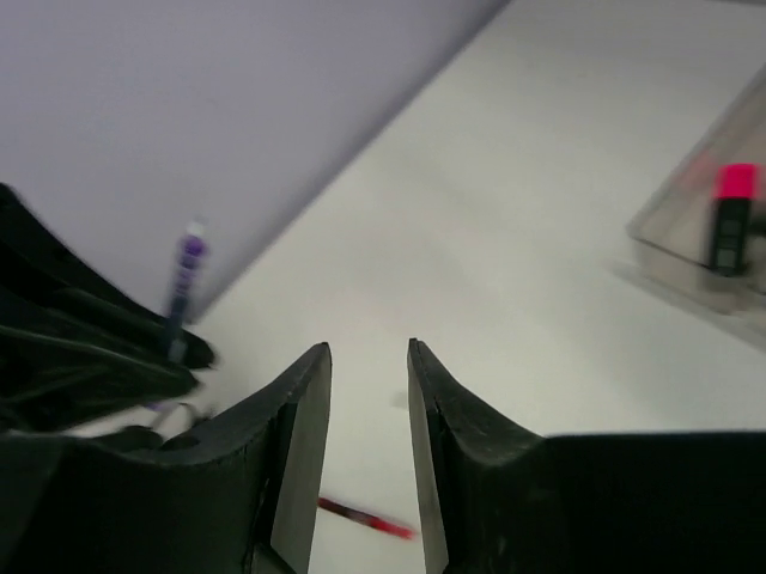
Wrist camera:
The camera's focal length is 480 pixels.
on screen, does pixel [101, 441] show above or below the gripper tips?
Pixel [101, 441] appears below the gripper tips in the camera image.
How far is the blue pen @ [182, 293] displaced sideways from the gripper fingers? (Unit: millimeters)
Best guess: 80 millimetres left.
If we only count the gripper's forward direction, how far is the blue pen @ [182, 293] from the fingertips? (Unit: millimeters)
Estimated 46 millimetres.
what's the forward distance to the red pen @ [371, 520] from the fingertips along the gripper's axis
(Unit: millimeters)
Roughly 26 millimetres ahead of the tips.
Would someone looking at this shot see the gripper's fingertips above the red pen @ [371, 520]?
Yes.
